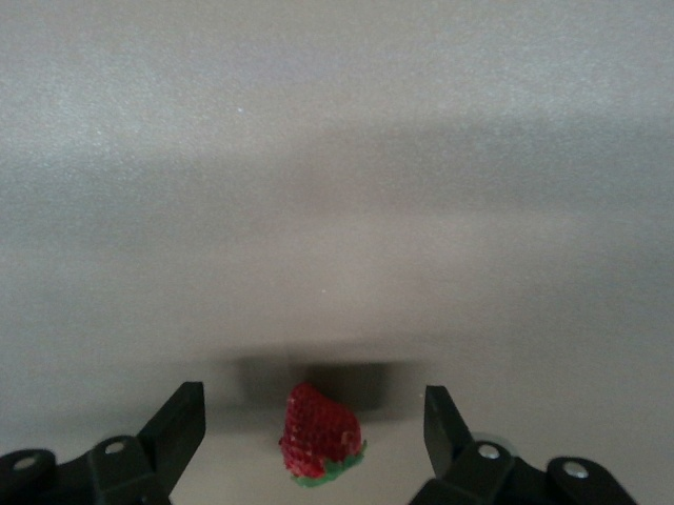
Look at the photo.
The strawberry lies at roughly 14.5 centimetres from the camera.
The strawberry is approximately 3.0 centimetres in width.
